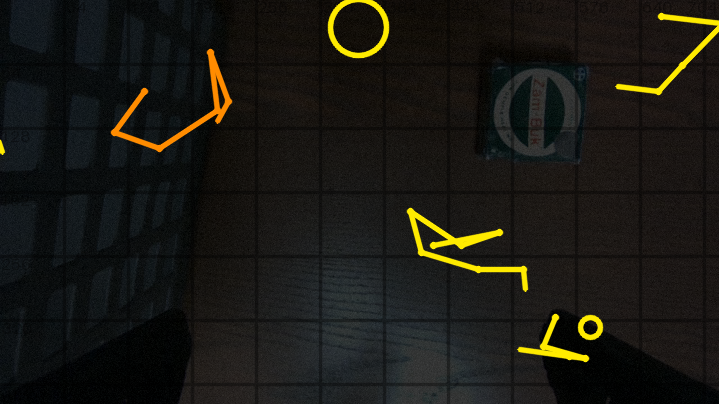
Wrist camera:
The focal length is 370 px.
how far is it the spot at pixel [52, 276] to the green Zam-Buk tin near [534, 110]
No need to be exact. 261 millimeters
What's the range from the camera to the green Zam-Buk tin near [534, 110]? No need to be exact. 233 millimeters
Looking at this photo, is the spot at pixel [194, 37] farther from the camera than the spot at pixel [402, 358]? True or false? false
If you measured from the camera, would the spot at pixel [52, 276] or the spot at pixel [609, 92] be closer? the spot at pixel [52, 276]
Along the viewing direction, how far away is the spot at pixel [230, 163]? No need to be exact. 273 millimeters
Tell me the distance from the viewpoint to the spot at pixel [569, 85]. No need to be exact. 231 millimeters
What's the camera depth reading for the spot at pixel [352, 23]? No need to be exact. 258 millimeters
